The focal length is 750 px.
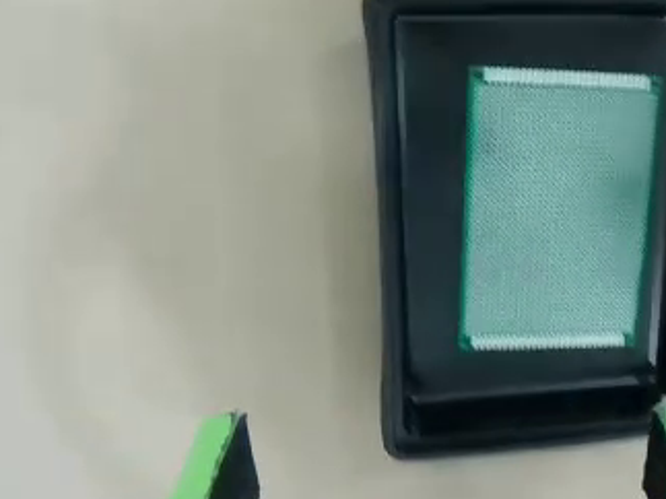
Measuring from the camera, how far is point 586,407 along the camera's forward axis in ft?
0.997

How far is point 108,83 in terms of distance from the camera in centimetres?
28.7

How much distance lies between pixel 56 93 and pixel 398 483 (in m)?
0.233

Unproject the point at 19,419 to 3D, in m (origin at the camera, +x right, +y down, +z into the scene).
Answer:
(-0.158, 0.085, 0.342)

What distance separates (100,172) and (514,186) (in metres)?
0.171

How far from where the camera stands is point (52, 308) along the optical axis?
32.1 cm

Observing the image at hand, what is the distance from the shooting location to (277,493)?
0.348 metres

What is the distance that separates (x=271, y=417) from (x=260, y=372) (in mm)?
24

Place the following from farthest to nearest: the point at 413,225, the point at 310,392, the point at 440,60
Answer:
the point at 310,392, the point at 413,225, the point at 440,60

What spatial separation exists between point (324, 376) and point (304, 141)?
0.342 feet

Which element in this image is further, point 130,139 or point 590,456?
point 590,456

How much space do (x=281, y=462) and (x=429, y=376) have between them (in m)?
0.083

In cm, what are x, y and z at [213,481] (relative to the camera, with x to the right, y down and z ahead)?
(-2.2, 4.0, 12.4)

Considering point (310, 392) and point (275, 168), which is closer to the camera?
point (275, 168)

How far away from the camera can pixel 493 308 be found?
0.309m

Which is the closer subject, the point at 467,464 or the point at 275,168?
the point at 275,168

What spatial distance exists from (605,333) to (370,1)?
177mm

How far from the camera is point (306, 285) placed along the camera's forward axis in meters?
0.311

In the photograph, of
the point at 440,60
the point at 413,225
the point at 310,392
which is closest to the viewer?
the point at 440,60

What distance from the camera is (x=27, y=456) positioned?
35.0 cm

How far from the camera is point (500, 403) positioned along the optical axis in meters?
0.314

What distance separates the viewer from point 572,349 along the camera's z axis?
1.030ft

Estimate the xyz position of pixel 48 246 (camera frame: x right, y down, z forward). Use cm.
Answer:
(-12.6, 0.0, 31.1)
